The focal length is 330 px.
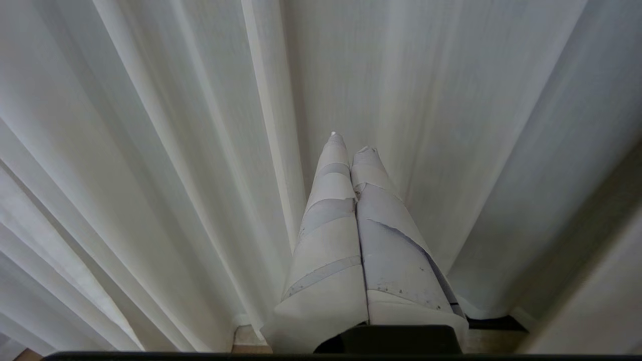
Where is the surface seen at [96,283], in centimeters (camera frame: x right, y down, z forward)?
(-44.2, 19.2, 63.5)

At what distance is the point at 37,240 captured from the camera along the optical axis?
21.49 inches

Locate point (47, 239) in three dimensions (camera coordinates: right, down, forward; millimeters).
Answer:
(-464, 93, 548)

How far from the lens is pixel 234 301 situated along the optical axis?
923mm

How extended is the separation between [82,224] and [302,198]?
37.2cm

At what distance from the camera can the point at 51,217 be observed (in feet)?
1.714

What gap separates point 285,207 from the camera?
0.618m

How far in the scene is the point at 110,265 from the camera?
0.616 metres

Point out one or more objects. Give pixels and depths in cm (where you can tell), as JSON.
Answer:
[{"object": "dark sill", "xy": [494, 324], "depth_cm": 90.9}, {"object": "sheer folds", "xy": [175, 166]}]

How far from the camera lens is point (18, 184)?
0.476m

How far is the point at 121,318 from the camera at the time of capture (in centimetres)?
71.6

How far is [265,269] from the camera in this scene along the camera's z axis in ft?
2.683

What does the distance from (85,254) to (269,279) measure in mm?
405
